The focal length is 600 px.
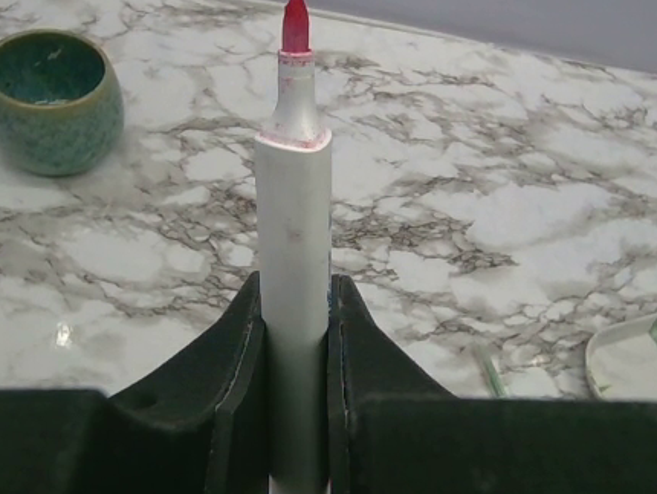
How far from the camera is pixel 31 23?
0.60 metres

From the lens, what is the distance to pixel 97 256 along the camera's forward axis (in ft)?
1.55

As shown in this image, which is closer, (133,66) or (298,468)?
(298,468)

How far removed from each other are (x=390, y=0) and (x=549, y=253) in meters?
0.36

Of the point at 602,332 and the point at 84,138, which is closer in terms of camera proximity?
the point at 84,138

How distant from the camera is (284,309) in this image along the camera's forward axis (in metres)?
0.10

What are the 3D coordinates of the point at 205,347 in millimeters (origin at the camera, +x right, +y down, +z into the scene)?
(-20, 16, 97)

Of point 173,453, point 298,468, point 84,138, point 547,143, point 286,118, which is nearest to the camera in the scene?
point 173,453

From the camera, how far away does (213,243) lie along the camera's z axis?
19.70 inches

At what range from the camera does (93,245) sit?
1.565 feet

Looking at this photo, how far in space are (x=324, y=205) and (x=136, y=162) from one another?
0.47 metres

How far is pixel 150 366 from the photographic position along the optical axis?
17.13 inches

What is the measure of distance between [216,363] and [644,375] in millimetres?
523

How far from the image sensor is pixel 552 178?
2.082 ft

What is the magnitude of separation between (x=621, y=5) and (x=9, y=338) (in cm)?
75.3

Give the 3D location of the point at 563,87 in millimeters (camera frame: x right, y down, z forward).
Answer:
(291, -197, 730)

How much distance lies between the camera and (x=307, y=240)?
96mm

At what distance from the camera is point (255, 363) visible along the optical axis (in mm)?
95

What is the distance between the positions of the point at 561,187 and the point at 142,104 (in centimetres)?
43.6

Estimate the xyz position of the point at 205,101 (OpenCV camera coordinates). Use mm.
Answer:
(-122, -144, 587)

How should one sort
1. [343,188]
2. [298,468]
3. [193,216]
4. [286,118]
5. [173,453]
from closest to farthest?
[173,453]
[286,118]
[298,468]
[193,216]
[343,188]

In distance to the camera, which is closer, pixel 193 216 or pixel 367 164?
pixel 193 216

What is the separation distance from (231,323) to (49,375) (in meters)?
0.36
